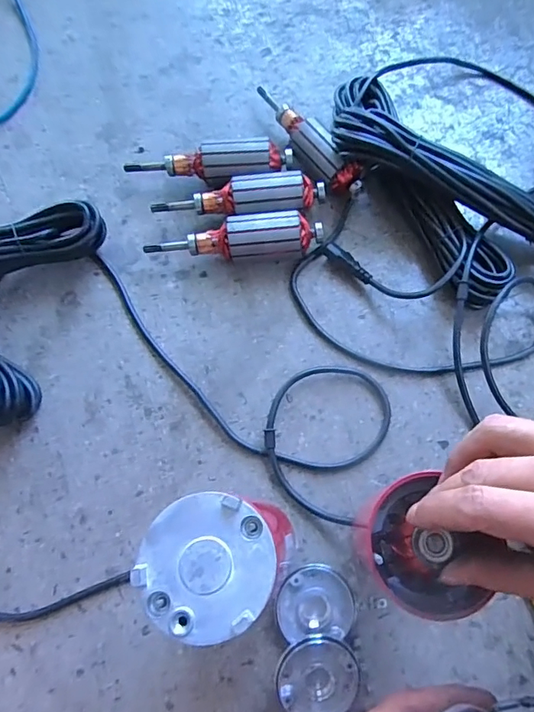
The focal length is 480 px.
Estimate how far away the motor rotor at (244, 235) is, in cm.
56.4
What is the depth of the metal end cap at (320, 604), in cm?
45.8
